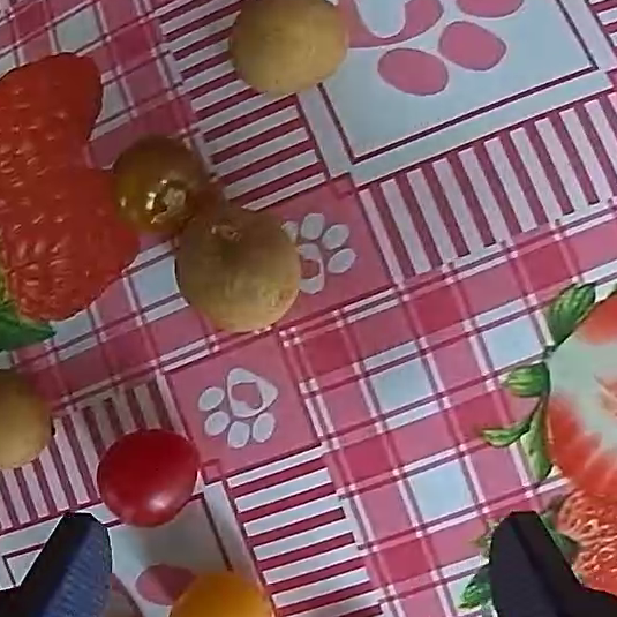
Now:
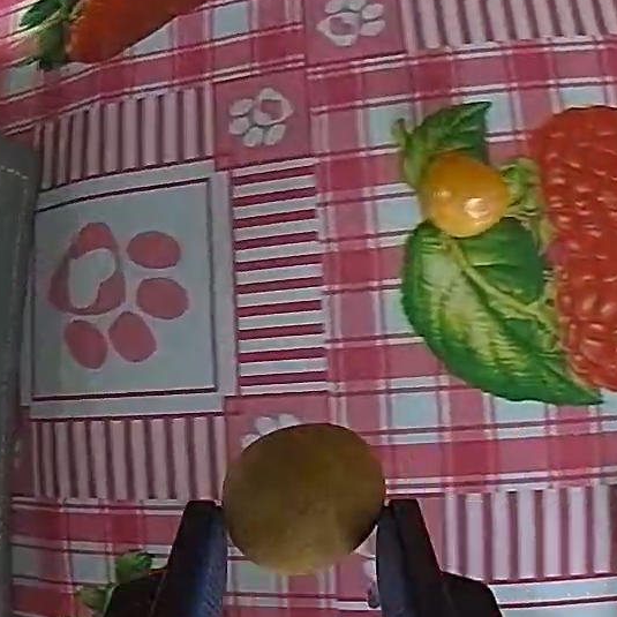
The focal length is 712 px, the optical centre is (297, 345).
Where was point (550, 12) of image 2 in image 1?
out of view
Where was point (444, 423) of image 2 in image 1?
out of view
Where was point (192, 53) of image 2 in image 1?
out of view
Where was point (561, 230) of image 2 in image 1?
out of view
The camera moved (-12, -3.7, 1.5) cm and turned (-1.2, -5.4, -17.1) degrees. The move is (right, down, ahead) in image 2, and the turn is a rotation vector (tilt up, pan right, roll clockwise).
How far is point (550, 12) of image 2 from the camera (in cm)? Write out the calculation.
Same point in image 1: out of view, so can't triangulate
Depth ≈ 17.8 cm
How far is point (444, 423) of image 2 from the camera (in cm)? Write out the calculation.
Same point in image 1: out of view, so can't triangulate
Depth ≈ 17.9 cm
